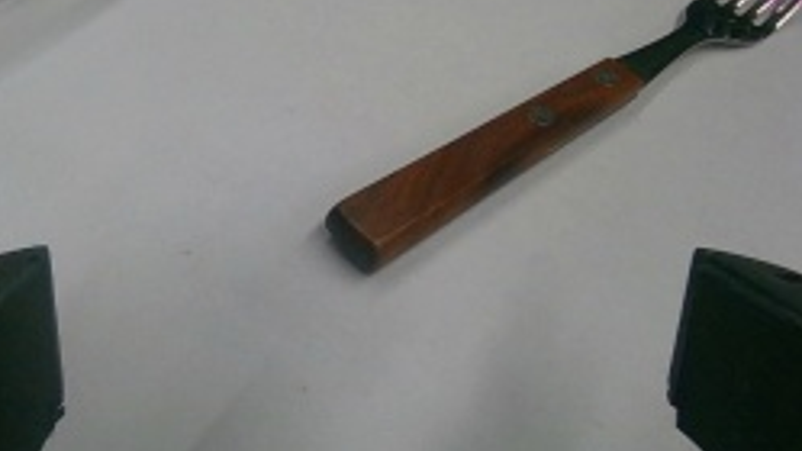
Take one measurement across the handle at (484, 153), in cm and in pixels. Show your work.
Physical size ≈ 1.5 cm
Edges: (471, 130), (502, 183)
Size in the image = √((502 − 471)² + (183 − 130)²) = 61 px
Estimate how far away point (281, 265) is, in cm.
15.3
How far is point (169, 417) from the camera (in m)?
0.13
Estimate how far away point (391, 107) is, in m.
0.19
